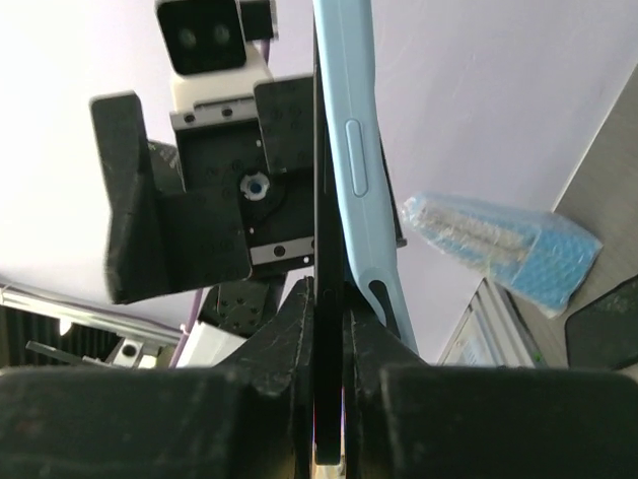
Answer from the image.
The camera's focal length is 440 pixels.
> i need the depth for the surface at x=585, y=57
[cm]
56.9 centimeters
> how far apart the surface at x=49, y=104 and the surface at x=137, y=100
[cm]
55.8 centimeters
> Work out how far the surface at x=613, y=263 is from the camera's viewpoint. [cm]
44.8 centimeters
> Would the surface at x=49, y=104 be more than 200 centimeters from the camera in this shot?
no
